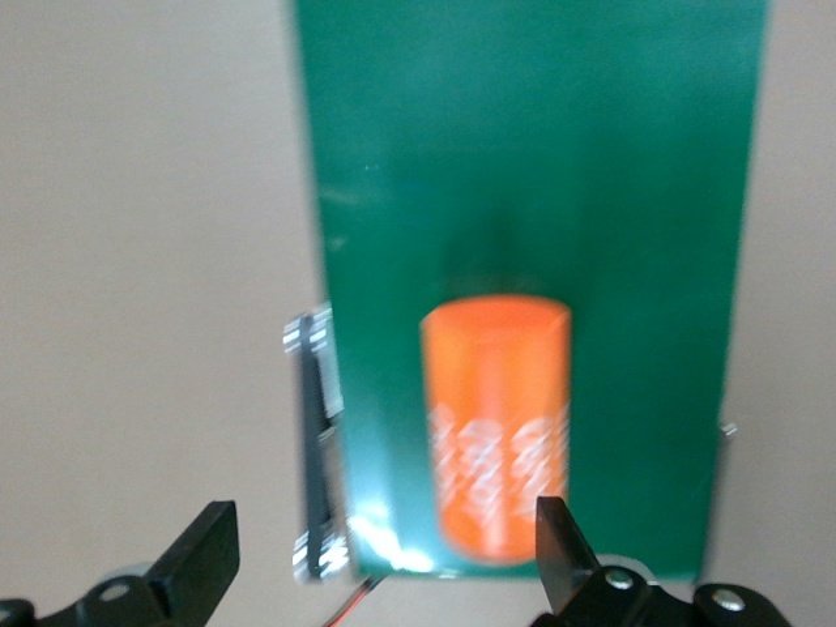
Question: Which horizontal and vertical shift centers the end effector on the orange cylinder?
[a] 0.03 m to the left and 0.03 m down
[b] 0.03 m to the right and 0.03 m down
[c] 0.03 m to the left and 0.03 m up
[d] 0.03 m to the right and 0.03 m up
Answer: [d]

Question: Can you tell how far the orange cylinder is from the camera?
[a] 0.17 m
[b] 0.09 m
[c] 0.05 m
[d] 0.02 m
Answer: [a]

